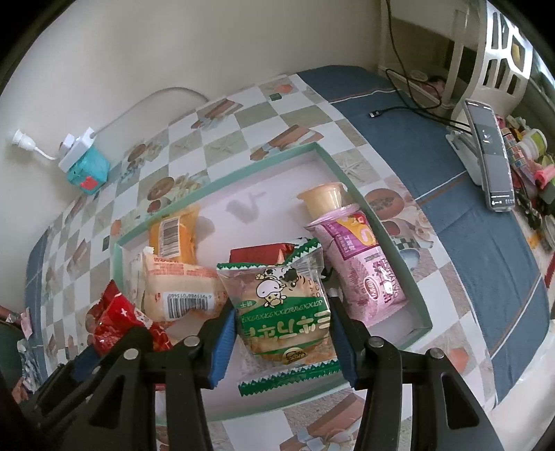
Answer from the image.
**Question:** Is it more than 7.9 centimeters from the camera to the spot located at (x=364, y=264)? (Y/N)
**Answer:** Y

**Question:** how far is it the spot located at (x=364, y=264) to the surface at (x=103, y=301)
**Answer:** distance from the spot located at (x=364, y=264) to the surface at (x=103, y=301) is roughly 18.5 centimeters

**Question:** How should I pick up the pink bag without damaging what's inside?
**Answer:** Grip it gently, without squeezing hard.

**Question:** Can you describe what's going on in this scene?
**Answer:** A black gripper is holding a green and clear package with a cartoon animal on it above a tray of packaged items. The tray rests on a checkered cloth with a brownish pattern, laid over a dark blue surface. A phone-like device, a black cable and some clutter are off to the right, and a small teal and white object is near the wall on the left.

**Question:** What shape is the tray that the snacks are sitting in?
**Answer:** It is a rectangle with rounded corners.

